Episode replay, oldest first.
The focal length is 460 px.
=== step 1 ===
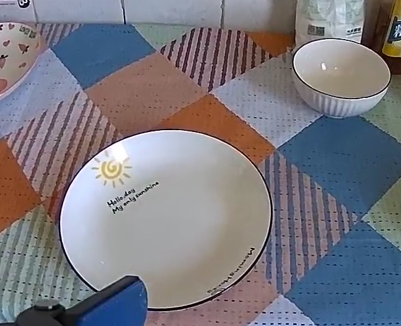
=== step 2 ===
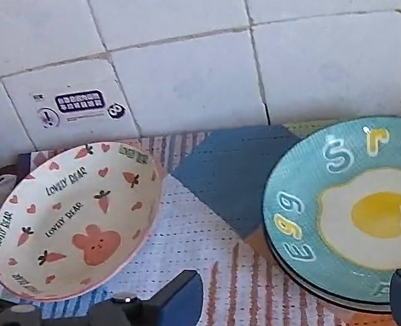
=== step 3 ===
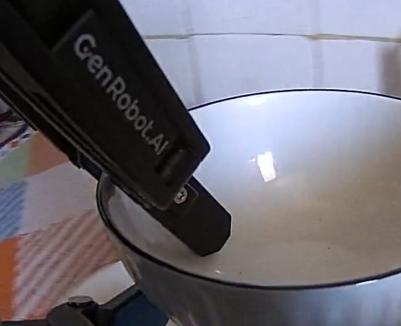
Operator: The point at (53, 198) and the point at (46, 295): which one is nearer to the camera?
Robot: point at (46, 295)
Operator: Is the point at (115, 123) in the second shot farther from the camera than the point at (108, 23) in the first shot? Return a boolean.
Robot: False
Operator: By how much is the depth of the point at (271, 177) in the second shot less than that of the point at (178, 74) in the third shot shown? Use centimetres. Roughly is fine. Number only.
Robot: 16
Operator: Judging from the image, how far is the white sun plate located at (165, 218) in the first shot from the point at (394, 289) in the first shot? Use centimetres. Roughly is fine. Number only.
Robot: 22
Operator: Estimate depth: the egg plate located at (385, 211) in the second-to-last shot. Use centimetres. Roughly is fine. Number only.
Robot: 35
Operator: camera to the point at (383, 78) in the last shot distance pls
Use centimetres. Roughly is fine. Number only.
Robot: 41
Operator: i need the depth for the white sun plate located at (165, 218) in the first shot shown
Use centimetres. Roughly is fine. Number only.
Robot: 43
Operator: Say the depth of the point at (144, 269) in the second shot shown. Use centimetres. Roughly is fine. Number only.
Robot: 38
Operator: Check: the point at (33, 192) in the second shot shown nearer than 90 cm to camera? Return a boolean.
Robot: True
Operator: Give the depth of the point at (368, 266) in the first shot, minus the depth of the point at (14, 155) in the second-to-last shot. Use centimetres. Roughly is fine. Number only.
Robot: -18
